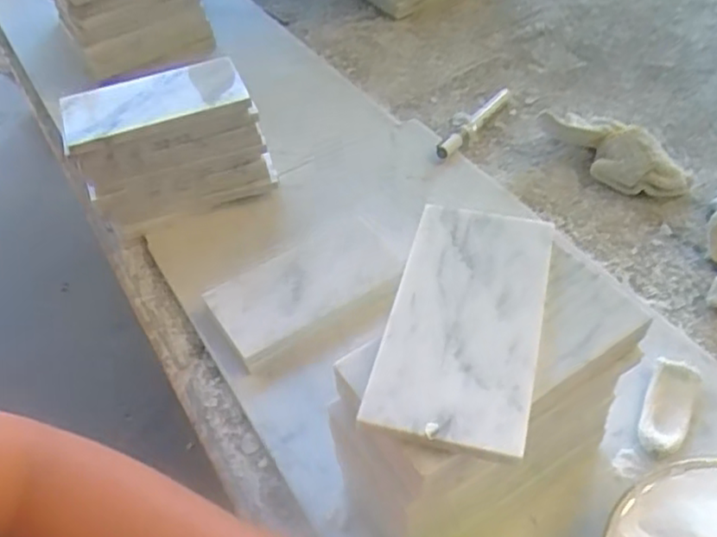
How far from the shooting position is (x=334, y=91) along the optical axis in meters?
0.742

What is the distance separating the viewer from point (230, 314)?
0.510 m

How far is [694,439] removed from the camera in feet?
1.443

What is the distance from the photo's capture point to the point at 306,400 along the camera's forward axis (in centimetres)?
48.5

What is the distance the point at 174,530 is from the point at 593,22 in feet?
2.515

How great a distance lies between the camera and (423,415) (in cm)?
30.9

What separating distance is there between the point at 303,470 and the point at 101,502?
175 millimetres

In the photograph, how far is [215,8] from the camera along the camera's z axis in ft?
2.664

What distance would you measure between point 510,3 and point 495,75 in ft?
0.529

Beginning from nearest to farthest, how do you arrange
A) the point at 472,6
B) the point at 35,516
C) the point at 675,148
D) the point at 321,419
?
the point at 35,516
the point at 321,419
the point at 675,148
the point at 472,6

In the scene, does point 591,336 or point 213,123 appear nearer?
point 591,336

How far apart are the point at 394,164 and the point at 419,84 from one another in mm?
153

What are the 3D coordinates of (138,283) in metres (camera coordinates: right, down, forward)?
(-0.187, 0.013, 0.571)

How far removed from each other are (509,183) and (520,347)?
0.335 metres

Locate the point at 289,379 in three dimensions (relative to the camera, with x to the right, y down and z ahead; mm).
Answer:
(-51, 82, 498)

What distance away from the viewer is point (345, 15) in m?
0.853

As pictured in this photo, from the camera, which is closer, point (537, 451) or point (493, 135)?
point (537, 451)

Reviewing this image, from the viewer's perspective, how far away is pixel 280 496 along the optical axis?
0.442 meters

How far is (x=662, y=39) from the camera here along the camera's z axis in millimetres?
786

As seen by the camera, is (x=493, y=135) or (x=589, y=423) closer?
(x=589, y=423)

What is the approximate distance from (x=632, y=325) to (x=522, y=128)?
1.259 ft

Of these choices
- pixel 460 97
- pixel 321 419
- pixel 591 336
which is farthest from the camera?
pixel 460 97

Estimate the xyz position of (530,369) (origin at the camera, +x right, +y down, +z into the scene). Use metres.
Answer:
(0.084, 0.049, 0.328)
